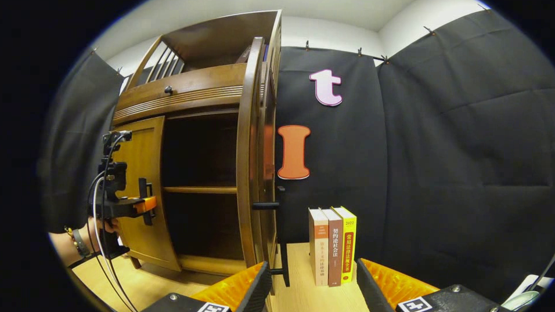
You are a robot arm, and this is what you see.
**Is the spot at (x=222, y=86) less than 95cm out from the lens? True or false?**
true

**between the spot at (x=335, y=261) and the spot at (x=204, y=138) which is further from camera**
the spot at (x=204, y=138)

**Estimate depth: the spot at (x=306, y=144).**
103.0cm

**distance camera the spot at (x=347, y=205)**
96.4cm

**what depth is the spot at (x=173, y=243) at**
45.8cm

